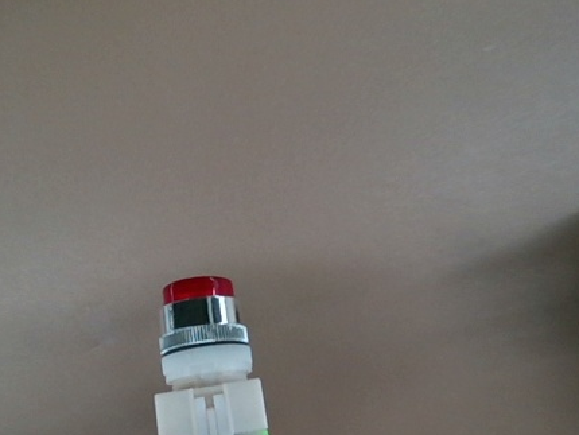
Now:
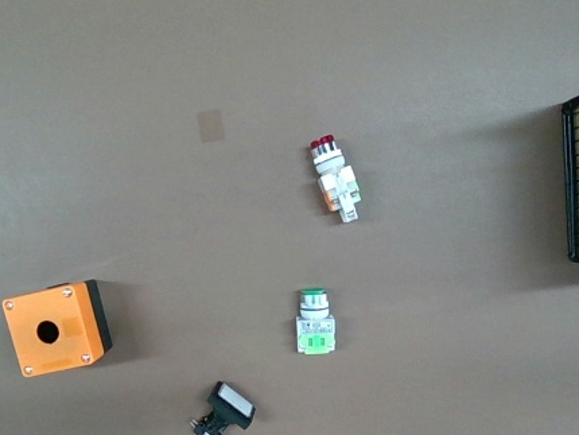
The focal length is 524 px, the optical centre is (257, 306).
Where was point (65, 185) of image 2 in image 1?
out of view
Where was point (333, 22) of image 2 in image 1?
[224, 154]
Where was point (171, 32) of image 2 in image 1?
[19, 216]
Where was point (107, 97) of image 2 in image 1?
out of view
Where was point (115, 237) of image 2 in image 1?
out of view
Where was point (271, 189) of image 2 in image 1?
hidden
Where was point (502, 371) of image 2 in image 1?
out of view
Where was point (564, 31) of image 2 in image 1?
out of view
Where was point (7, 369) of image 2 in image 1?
out of view
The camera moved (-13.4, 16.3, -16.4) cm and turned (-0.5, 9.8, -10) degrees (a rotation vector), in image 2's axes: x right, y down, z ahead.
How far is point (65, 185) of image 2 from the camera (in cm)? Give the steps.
Match in image 1: out of view, so can't triangulate
Estimated depth ≈ 52.8 cm
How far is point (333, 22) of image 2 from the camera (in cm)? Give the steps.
Match in image 1: (224, 154)
Lens distortion: small
Corrected for the turn = (224, 154) rotated by (0.5, -9.8, 10) degrees = (161, 134)
Disparity in x = 161 - 333 = -172 px
Pixels from centre = 161 - 257 = -96 px
Depth = (focal length · move right - pixels from centre · move ahead) / disparity = (524 · (-13.4) - (-96) · (-16.4)) / (-172) = (-7021.6 - 1574.4) / (-172) = -8596 / (-172) = 50.0 cm
